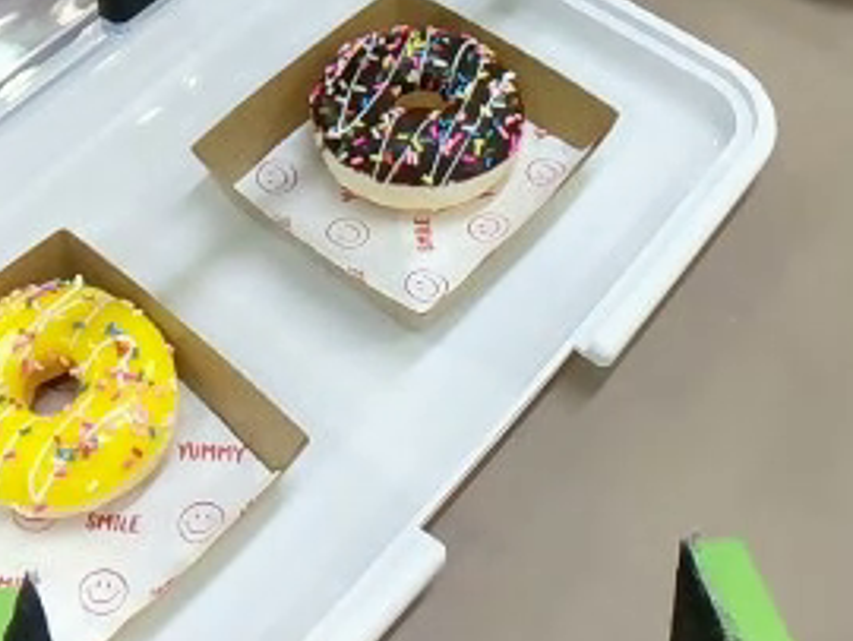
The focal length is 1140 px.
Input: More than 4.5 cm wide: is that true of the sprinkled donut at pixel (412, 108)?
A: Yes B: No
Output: A
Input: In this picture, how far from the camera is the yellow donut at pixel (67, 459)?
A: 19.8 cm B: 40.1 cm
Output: B
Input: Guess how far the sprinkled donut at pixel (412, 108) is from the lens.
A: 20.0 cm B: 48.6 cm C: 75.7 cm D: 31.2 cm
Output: B
